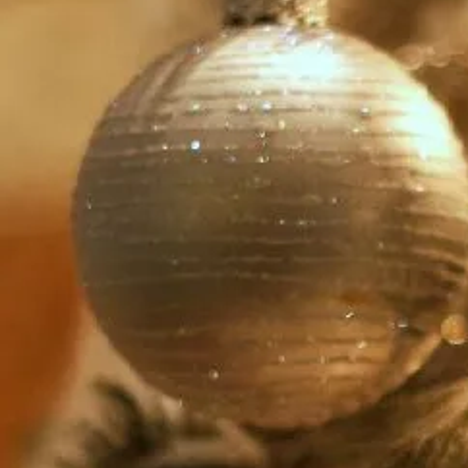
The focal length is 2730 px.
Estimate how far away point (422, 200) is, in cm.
44.9
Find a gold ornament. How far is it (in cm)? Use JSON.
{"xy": [275, 219], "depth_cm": 43.9}
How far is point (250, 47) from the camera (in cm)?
45.2
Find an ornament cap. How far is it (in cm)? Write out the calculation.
Pixel: (275, 2)
Edge pixels: (227, 0), (325, 4)
Apparent size = √((325 − 227)² + (4 − 0)²) = 98 px
Actual size ≈ 1.7 cm
Distance from the camera = focal length × actual size / apparent size = 2730 × 1.7 / 98 = 47.4 cm
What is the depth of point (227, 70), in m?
0.449
